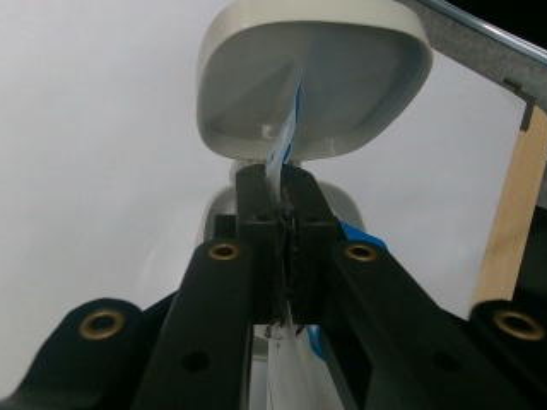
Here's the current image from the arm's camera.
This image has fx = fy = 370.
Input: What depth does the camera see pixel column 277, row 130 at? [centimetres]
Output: The depth is 14.6 centimetres.
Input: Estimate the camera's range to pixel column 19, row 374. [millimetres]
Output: Pixel column 19, row 374 sits about 199 millimetres away.
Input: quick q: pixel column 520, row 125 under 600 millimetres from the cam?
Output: yes
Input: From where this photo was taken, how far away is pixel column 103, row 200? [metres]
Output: 0.242 metres.
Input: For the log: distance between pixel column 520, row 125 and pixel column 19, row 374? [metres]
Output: Roughly 0.436 metres.
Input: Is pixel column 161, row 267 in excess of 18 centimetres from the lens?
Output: yes
